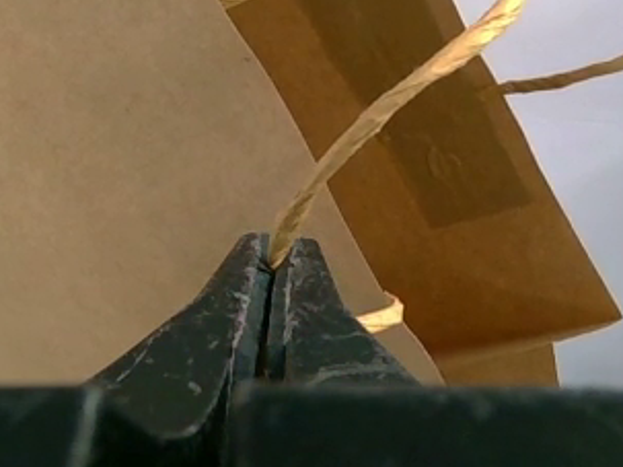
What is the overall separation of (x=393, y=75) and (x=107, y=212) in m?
0.113

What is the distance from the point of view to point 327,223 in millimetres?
167

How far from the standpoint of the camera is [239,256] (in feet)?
0.429

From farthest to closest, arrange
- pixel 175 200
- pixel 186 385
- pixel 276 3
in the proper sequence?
pixel 276 3 → pixel 175 200 → pixel 186 385

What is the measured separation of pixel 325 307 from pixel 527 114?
2.527 feet

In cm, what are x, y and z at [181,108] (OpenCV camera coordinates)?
(-2.6, -2.5, 16.1)

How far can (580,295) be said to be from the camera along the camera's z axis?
26.5 cm

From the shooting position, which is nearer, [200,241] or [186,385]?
[186,385]

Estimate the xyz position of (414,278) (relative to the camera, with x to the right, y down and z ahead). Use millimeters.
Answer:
(36, 16, 289)

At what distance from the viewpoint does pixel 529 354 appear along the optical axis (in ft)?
0.891

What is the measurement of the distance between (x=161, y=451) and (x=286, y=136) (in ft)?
0.381

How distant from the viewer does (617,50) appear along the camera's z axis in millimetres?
767

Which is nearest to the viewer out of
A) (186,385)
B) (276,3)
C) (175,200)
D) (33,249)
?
(186,385)

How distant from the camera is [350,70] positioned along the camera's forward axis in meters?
0.262

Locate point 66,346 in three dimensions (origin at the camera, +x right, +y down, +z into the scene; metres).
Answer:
(-0.065, 0.030, 0.217)

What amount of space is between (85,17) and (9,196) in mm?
58

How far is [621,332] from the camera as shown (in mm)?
867

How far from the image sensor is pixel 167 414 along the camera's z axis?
72 millimetres

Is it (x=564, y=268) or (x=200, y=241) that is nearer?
(x=200, y=241)

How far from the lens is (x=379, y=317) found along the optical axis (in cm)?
17.1

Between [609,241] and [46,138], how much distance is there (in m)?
0.753

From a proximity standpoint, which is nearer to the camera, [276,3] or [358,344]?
[358,344]

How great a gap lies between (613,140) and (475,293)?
58.2 cm
